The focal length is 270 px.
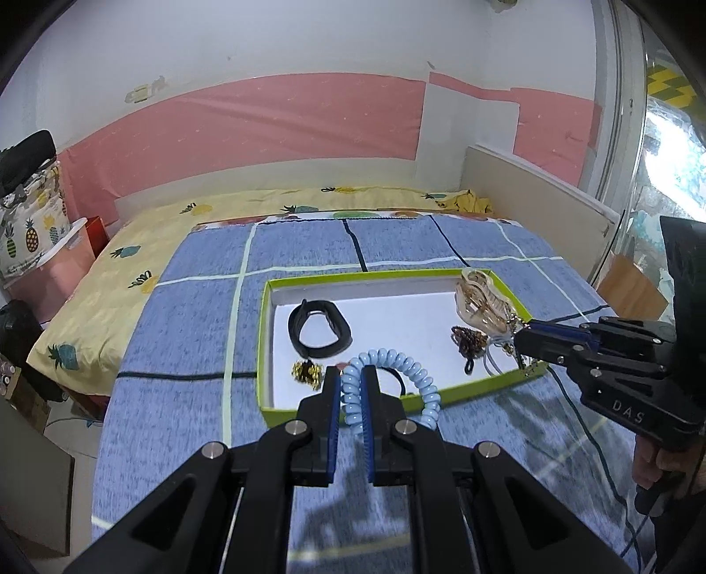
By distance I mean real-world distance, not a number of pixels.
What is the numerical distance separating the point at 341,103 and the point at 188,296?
1.21 meters

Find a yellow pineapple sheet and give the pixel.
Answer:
(110,265)

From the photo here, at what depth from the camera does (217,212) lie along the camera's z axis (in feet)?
3.69

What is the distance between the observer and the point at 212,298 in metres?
0.29

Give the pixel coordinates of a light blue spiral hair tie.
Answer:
[410,371]

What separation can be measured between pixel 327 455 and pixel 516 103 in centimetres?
147.3

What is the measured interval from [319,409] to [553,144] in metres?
1.26

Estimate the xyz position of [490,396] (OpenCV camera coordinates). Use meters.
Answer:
(0.130, 0.085, 0.214)

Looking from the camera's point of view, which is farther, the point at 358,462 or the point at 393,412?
the point at 358,462

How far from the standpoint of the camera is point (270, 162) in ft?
3.86

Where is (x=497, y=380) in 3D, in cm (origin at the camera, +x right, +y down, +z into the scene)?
(12.6, 6.5, 19.9)

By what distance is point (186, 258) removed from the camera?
1.178 ft

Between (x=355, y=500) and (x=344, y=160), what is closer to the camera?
(x=355, y=500)

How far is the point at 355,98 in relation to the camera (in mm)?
1025

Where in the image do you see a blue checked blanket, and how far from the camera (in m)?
(185, 318), 0.267 m

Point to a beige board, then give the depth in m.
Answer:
[530,185], 0.878 m

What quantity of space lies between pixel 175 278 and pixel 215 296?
0.09 meters

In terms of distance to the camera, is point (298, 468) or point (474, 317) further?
point (474, 317)

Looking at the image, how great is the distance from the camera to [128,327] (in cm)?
55.7

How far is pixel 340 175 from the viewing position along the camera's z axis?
128.8 centimetres

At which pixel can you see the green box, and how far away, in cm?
(463, 393), 19.8 cm

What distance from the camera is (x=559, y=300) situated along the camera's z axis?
1.099 ft
